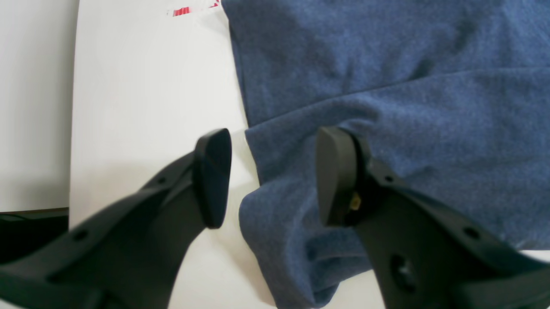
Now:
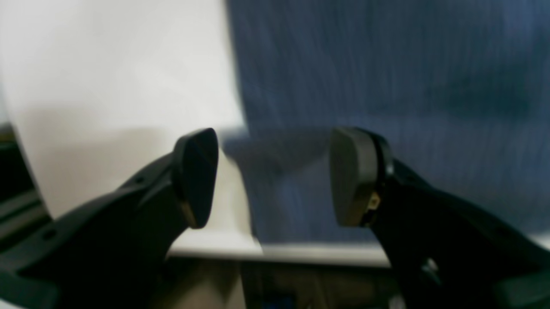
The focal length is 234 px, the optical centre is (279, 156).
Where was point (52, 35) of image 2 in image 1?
[130, 152]
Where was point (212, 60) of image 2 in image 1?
[247, 186]
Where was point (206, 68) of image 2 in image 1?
[241, 191]
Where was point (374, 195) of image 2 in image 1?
on the gripper
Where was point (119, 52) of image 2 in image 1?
hidden
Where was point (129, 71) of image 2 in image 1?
hidden
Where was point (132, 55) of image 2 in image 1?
hidden
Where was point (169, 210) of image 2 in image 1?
on the gripper
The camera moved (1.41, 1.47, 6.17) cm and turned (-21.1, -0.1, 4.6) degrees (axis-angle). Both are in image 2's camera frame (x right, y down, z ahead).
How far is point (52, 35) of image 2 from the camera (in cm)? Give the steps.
Same point in image 1: (130, 152)
Lens distortion: too large to triangulate
Estimated depth ≈ 19.4 cm
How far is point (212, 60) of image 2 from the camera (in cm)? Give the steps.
Same point in image 1: (247, 186)
Lens distortion: small
Corrected for the turn = (247, 186) rotated by (21.1, 0.1, -4.6) degrees = (246, 101)
Parallax in y = 101 - 60 = 41 px
Pixels from centre = 101 - 156 = -55 px
Depth = (focal length · move down - pixels from centre · move ahead) / parallax = (234 · 1.47 - (-55) · 6.17) / 41 = (343.98 - (-339.35)) / 41 = 683.33 / 41 = 16.7 cm
